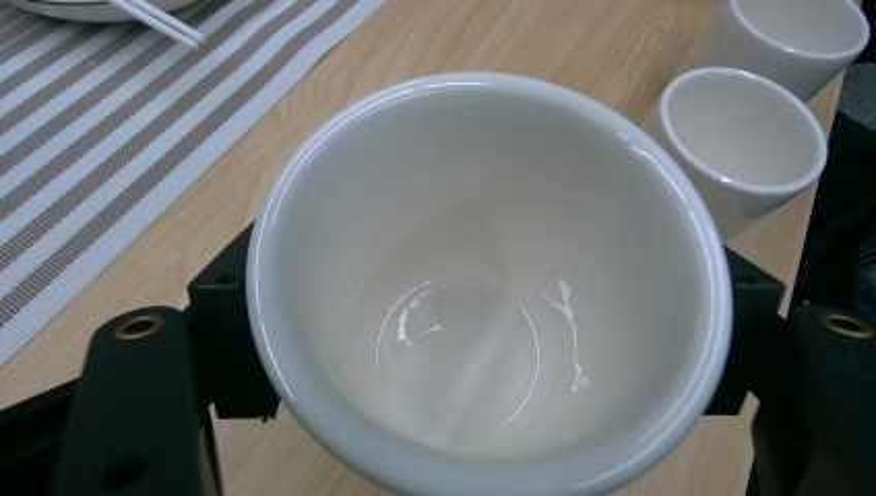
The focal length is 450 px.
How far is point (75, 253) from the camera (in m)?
0.207
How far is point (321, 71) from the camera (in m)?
0.268
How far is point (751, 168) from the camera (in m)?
0.188
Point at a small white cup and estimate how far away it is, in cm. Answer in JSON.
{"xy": [734, 129], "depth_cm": 19.3}
